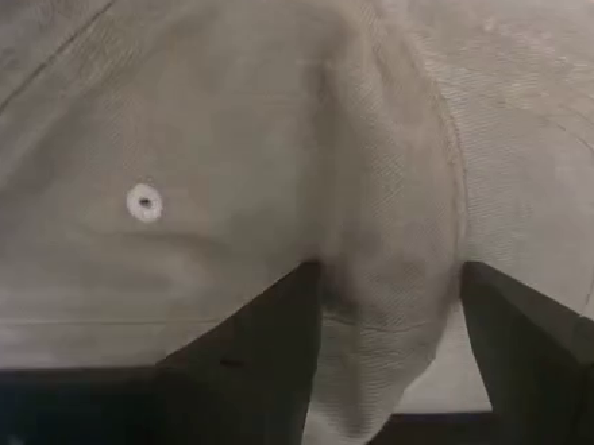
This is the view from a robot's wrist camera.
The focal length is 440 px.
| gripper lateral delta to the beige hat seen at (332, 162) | left 17 millimetres |
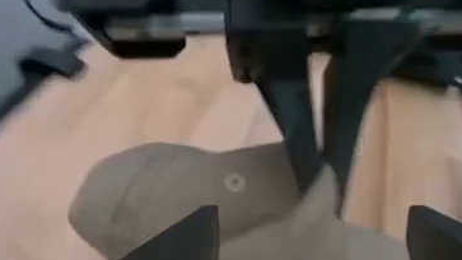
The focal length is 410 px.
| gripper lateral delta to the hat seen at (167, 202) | left 57 millimetres |
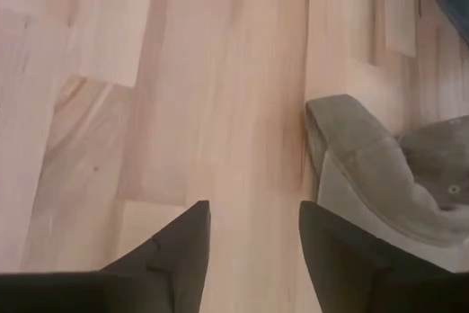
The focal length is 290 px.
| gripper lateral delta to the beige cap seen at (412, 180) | right 108 millimetres |
